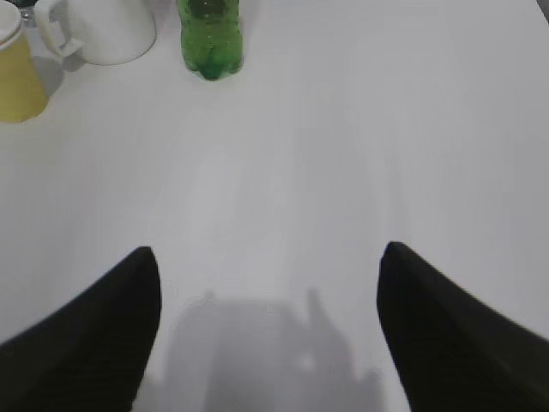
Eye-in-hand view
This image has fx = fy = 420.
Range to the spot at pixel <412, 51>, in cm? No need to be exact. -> Roughly 42 centimeters.
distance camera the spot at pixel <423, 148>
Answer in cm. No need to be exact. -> About 35 centimeters from the camera.
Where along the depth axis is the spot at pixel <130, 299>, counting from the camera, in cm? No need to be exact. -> I'd say 10 centimeters.
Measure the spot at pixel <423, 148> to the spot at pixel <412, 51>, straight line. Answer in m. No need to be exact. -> Straight line: 0.13 meters.
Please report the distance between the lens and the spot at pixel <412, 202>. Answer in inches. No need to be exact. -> Approximately 12 inches.
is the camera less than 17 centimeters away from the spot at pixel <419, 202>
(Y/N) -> N
